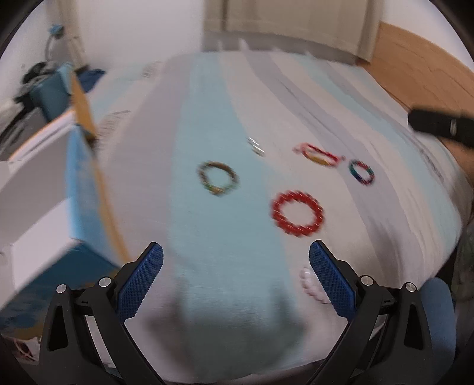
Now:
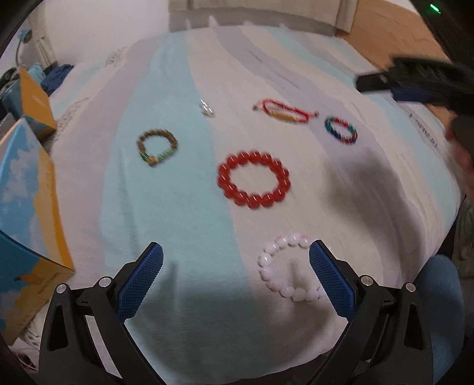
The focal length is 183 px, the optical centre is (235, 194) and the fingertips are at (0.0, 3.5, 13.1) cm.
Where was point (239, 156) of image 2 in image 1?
[287, 194]
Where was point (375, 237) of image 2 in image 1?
[382, 262]
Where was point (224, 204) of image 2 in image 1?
[276, 231]
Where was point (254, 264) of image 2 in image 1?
[297, 276]
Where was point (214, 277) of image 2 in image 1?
[270, 285]
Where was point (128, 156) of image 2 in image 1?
[191, 182]
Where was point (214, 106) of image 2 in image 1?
[262, 145]
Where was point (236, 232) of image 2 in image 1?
[285, 253]
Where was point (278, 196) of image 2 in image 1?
[315, 227]
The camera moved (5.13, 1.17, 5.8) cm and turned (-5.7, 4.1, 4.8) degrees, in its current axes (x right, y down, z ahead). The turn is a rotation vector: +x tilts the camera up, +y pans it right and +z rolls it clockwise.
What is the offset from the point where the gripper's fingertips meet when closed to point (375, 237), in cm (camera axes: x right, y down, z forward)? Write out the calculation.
In image 1: (382, 262)
Lens distortion: too large to triangulate
Depth ~ 16.1 cm
Right of the camera ~ 16.2 cm
Down from the camera ~ 5.0 cm
Offset = (right, down, depth) - fingertips = (16.2, 5.0, 16.1) - (0.0, 3.5, 13.1) = (16.2, 1.5, 3.0) cm
Between the fingers? no
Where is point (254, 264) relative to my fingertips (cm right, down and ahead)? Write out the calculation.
In image 1: (297, 276)
Lens distortion: too large to triangulate
Depth ~ 14.9 cm
Right of the camera ~ 1.6 cm
Down from the camera ~ 6.0 cm
Offset = (right, down, depth) - fingertips = (1.6, 6.0, 14.9) - (0.0, 3.5, 13.1) = (1.6, 2.5, 1.8) cm
Between the fingers? no
